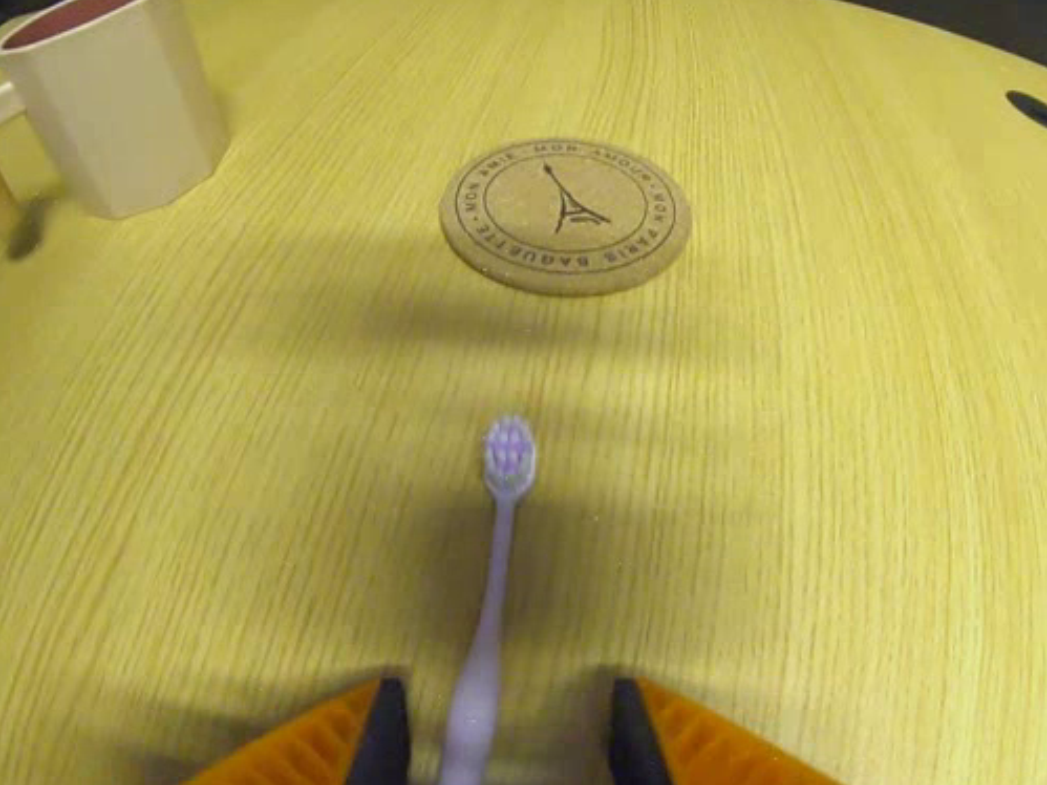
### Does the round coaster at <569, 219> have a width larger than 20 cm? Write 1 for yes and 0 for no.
0

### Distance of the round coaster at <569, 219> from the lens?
9.5 in

